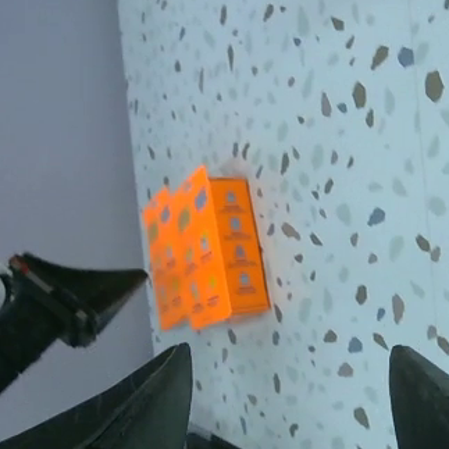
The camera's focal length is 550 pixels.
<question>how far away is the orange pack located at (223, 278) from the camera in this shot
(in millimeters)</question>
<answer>512 millimeters.</answer>
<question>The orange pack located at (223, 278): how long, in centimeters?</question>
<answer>14.8 centimeters.</answer>
